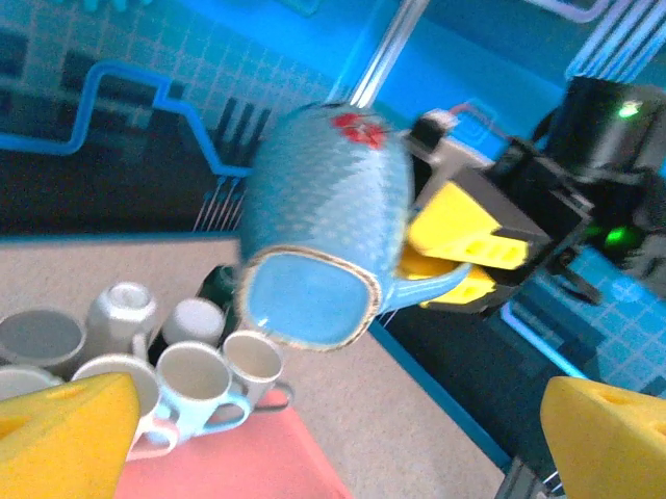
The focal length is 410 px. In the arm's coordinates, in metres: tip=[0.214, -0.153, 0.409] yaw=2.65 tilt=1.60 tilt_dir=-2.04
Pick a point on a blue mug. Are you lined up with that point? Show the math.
Blue mug: at (323, 222)
Going straight down, the gripper lands: below the image
Error right in the image ≈ -0.014 m
Error up in the image ≈ 0.058 m
Image right, in the arm's axes = (cos(yaw), sin(yaw)) = (cos(2.65), sin(2.65)) = (-0.882, 0.472)
Image up, in the arm's axes = (-sin(yaw), cos(yaw)) = (-0.472, -0.882)
Move = error right · image right + error up · image up = -0.014 · (-0.882, 0.472) + 0.058 · (-0.472, -0.882) = (-0.015, -0.058) m
Target = tip + move = (0.214, -0.153) + (-0.015, -0.058) = (0.199, -0.211) m
Length of the move = √((-0.015)² + (-0.058)²) = 0.060 m
Lined up (within 0.02 m)? 0.060 ≥ 0.02, so no
